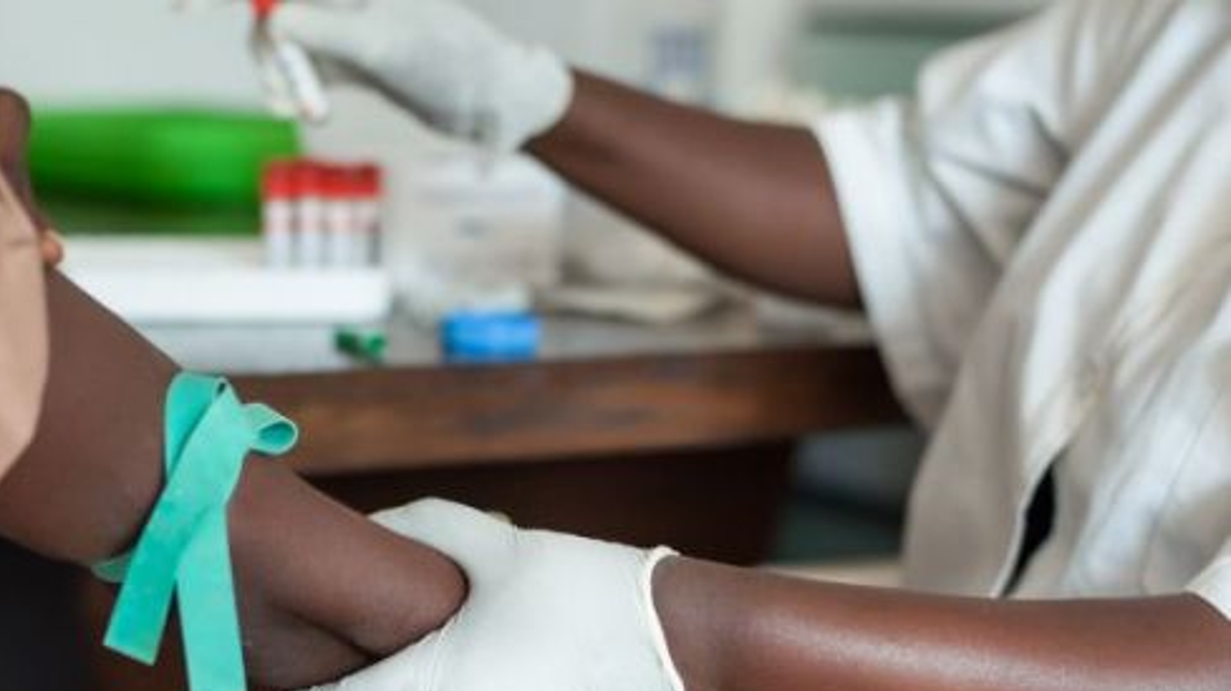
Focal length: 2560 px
Operator: For the white latex glove located at column 508, row 661 and the green plastic container, which is farther from the camera?
Robot: The green plastic container
Operator: Judging from the image, how far is the white latex glove located at column 508, row 661 from the green plastic container located at column 155, row 167, in metres?
Robot: 0.82 m
Operator: How far away from the viewer does the blood collection tube located at column 281, row 215 sit, in metres?
Robot: 1.70 m
